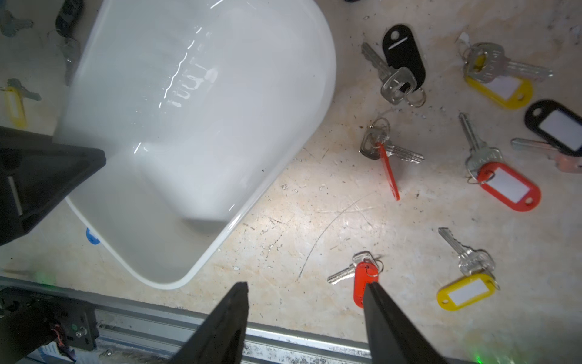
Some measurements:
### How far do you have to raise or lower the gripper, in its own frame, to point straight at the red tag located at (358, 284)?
down: 0.090 meters

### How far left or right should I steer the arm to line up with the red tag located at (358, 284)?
right: 0.057 meters

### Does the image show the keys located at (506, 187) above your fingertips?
yes

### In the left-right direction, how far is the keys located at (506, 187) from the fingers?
right: 0.161 meters

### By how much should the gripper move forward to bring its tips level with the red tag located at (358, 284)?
0.074 meters

